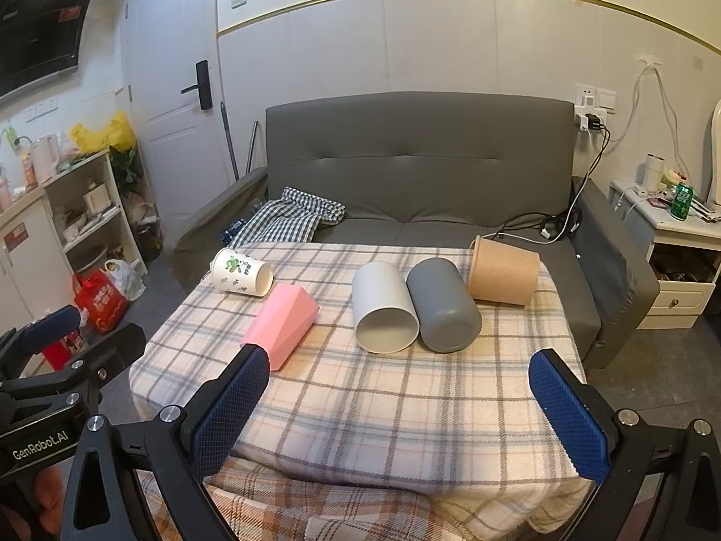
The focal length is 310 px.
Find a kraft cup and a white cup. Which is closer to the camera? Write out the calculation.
Kraft cup: pixel (503, 277), depth ≈ 37.4 cm
White cup: pixel (384, 306), depth ≈ 32.1 cm
Compare the depths: 32.1 < 37.4
Closer: white cup
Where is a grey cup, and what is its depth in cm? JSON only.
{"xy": [442, 305], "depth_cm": 33.1}
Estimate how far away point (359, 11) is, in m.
0.89
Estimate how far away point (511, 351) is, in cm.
34.1
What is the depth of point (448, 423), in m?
0.27
